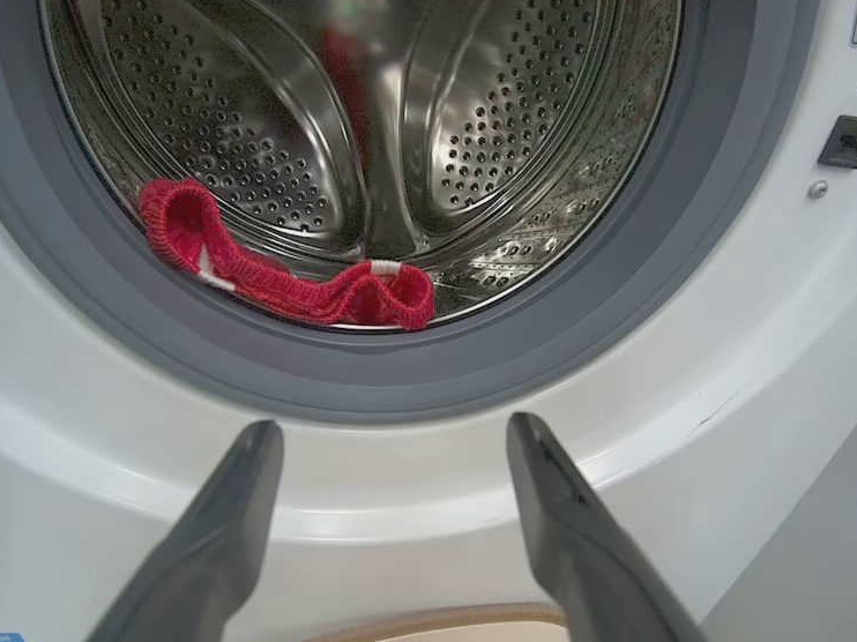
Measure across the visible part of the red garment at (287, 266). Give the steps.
Actual size ≈ 15.7 cm
Endpoints: (140, 209), (428, 322)
Apparent size = √((428 - 140)² + (322 - 209)²) = 309 px
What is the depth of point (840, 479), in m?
0.680
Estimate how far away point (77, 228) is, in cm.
21.3
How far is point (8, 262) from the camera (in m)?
0.215
